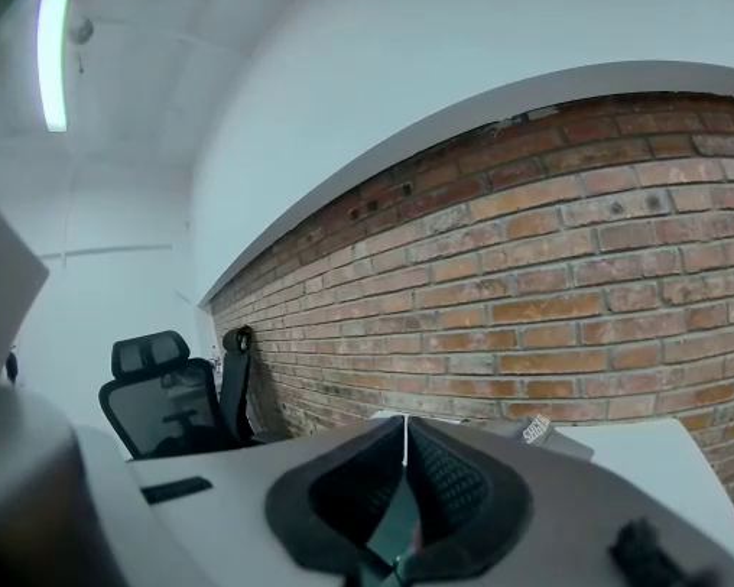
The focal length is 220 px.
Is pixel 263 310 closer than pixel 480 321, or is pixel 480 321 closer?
pixel 480 321

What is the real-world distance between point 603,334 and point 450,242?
388 mm

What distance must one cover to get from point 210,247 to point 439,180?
165.4 cm

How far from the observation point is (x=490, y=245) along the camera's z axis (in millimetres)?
422

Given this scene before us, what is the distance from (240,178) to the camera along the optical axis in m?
0.993

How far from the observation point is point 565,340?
1.059 feet

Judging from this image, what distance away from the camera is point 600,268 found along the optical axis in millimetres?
275

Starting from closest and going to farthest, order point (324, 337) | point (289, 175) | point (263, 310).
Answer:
1. point (289, 175)
2. point (324, 337)
3. point (263, 310)

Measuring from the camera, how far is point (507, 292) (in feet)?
1.320

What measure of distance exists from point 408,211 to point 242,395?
124.9 centimetres

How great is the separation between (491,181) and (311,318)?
768 mm

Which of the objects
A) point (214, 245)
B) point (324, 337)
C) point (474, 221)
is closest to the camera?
point (474, 221)

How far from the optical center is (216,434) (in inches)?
35.81

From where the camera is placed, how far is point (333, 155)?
522 millimetres

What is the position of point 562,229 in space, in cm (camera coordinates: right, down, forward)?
(37.5, -13.6, 32.0)

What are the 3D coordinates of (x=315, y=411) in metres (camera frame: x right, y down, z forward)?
(-0.256, 0.547, 0.953)

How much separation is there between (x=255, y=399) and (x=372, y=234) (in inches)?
65.05

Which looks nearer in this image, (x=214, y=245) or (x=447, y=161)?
(x=447, y=161)

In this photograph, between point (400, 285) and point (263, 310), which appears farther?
point (263, 310)

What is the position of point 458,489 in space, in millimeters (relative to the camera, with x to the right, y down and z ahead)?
(28, 65, 52)

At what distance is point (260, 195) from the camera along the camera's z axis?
0.818 m

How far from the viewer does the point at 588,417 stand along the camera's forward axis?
0.278m

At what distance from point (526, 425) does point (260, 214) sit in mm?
1025
